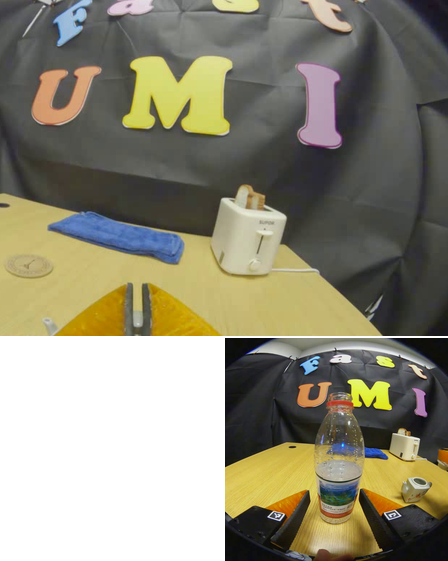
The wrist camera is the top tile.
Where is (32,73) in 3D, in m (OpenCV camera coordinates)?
(-0.828, -0.551, 0.708)

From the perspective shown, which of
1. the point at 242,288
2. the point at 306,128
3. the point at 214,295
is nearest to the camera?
the point at 214,295

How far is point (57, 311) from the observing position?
190mm

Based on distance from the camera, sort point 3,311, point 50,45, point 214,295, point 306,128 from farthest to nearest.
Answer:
point 50,45 > point 306,128 > point 214,295 > point 3,311

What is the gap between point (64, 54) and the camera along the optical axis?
2.419 feet

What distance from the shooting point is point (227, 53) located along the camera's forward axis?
27.87 inches

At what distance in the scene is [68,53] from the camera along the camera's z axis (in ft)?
2.420

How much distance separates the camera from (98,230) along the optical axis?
1.641ft

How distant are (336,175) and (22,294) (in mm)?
823

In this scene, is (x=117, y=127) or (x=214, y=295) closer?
(x=214, y=295)

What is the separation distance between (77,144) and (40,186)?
26.0 centimetres

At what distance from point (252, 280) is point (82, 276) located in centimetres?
35.5

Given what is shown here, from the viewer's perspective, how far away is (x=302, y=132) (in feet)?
2.152

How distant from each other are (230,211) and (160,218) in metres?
0.276

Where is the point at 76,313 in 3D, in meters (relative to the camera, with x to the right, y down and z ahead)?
(-0.178, 0.228, 0.201)

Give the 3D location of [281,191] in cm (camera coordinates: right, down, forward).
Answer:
(18.0, 7.6, 68.8)

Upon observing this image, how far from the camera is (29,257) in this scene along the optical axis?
0.284 meters

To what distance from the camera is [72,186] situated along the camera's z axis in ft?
2.199

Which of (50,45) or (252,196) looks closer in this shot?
(252,196)

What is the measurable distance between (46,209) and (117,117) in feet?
1.486

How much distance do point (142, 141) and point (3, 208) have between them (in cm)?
55.3

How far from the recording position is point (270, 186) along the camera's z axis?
685 millimetres
